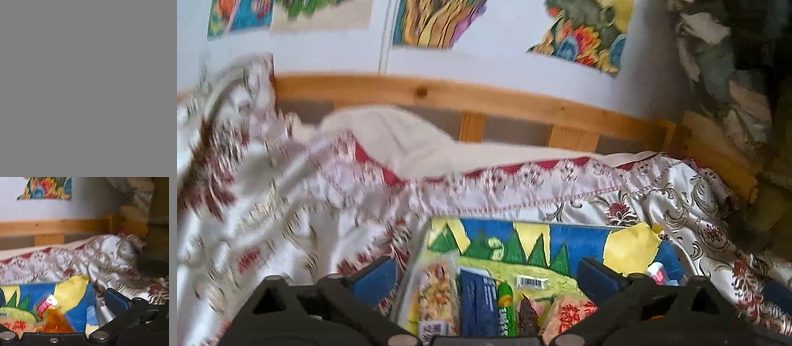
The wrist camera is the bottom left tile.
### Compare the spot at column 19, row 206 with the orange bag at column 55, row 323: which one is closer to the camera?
The orange bag at column 55, row 323.

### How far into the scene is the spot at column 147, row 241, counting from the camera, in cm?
33.6 centimeters.

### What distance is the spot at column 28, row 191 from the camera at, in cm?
58.7 centimeters.

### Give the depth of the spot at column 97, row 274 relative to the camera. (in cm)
45.8 centimeters.

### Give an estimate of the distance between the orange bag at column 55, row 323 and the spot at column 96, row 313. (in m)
0.093 meters.

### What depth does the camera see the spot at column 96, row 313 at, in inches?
12.1 inches.

